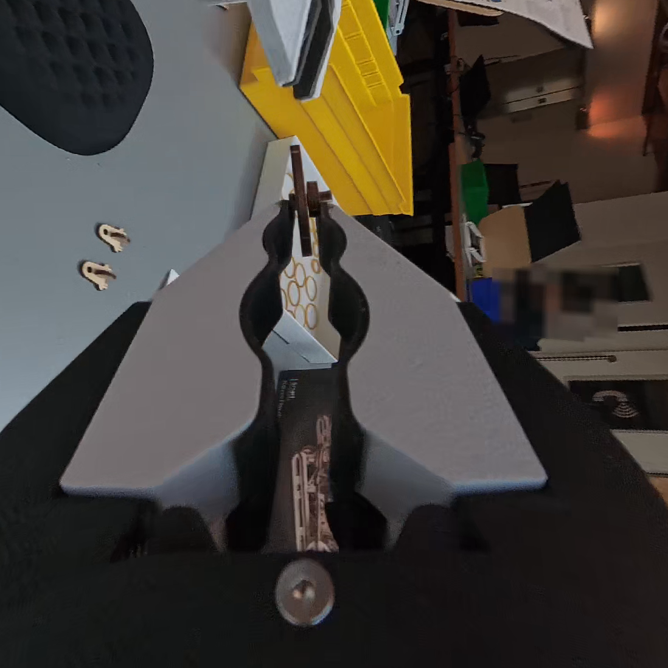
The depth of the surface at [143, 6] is 32.3 centimetres.
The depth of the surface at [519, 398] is 8.0 centimetres.
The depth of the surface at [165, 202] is 34.4 centimetres.
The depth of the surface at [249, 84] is 43.2 centimetres.
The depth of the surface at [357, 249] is 11.0 centimetres.
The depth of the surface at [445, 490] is 6.9 centimetres.
